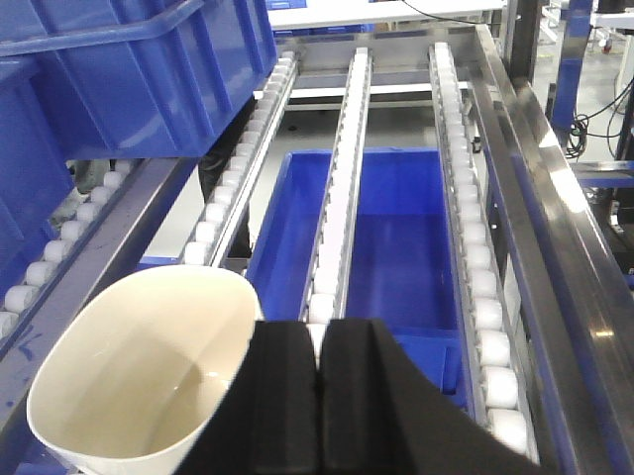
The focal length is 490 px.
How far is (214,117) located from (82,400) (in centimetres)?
40.4

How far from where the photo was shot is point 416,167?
1003 mm

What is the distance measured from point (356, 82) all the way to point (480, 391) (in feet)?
1.94

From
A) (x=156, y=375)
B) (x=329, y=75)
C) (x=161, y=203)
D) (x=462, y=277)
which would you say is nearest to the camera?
(x=156, y=375)

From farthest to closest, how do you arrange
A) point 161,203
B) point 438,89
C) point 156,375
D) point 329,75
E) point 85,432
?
point 329,75 → point 438,89 → point 161,203 → point 156,375 → point 85,432

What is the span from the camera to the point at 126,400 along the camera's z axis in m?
0.35

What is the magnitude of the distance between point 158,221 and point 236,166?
0.14 metres

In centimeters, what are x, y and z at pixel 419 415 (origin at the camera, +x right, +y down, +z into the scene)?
(1.6, 3.0, 7.7)

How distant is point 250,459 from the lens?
71 mm

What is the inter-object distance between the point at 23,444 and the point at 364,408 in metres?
0.39

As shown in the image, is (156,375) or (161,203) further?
(161,203)

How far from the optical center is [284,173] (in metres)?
1.01

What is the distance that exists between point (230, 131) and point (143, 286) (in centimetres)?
47.4

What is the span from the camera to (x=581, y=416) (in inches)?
13.35

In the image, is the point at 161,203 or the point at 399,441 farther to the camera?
the point at 161,203

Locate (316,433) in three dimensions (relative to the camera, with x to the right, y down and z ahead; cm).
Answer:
(0.0, 3.4, 7.8)

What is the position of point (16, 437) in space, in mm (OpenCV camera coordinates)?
(-222, 160, 365)

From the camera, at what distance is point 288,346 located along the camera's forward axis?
0.10 meters

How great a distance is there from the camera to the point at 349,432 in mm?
80

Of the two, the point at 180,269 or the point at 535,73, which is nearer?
the point at 180,269

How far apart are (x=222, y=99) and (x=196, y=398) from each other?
40.1cm

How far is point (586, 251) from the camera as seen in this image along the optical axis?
1.435 ft

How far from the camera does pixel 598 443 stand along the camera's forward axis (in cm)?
32.0
